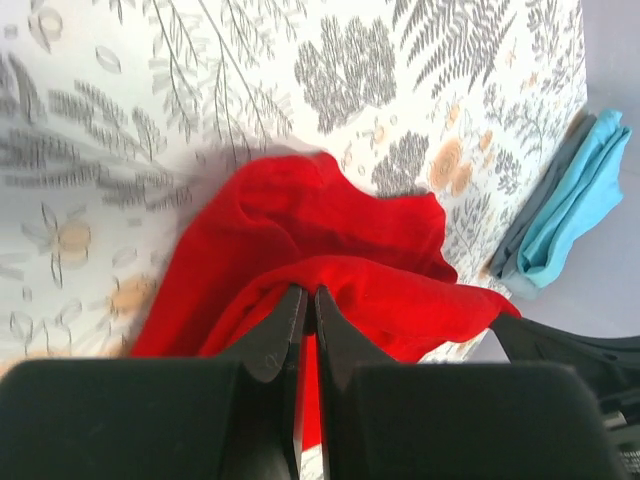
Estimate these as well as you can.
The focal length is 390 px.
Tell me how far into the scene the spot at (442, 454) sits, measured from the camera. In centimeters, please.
2.8 cm
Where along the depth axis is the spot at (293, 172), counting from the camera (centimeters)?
18.7 cm
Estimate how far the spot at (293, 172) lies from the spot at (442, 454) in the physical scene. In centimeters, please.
16.7 cm
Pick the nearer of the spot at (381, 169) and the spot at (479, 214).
The spot at (381, 169)
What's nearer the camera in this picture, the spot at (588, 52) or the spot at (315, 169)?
The spot at (315, 169)
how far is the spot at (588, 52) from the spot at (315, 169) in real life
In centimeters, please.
37.8 cm
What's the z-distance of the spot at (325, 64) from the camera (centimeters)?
17.7 cm
